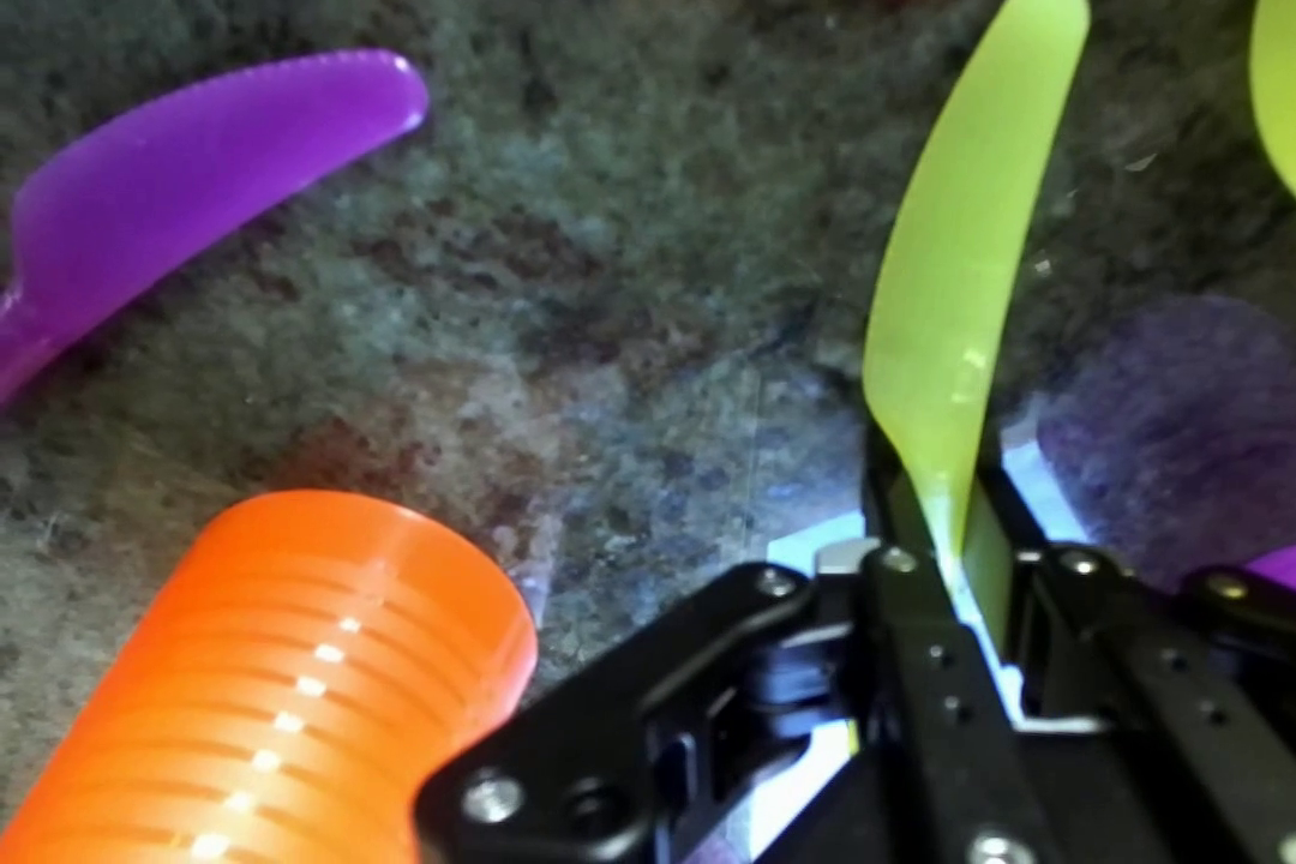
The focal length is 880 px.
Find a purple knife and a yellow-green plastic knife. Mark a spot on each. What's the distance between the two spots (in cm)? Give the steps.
Purple knife: at (217, 155), depth ≈ 13.7 cm
Yellow-green plastic knife: at (971, 229), depth ≈ 14.0 cm
Offset in the image plane ≈ 11.8 cm
Depth offset = 14.0 − 13.7 = 0.3 cm
Distance = √(offset in the image plane² + depth offset²) = √(11.8² + 0.3²) = 11.8 cm
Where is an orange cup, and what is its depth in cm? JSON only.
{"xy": [300, 672], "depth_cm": 14.9}
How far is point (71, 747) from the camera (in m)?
0.143
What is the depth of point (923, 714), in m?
0.088
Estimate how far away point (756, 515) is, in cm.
17.8
